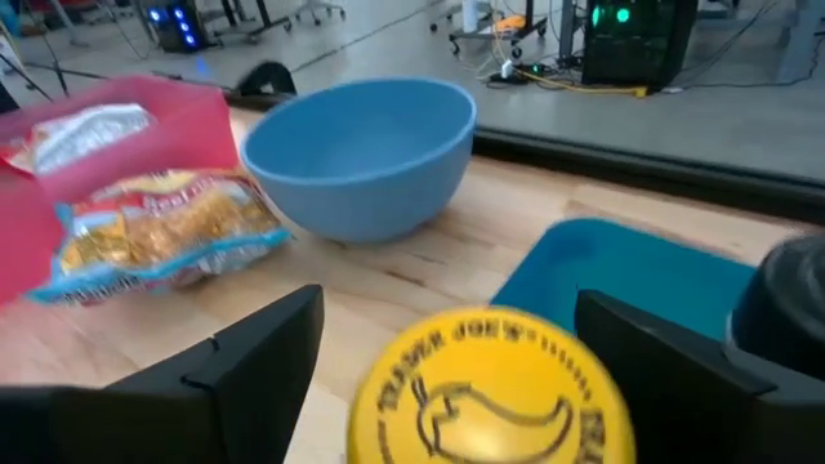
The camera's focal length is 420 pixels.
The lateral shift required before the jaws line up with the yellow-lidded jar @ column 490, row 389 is 0.3 cm to the right.
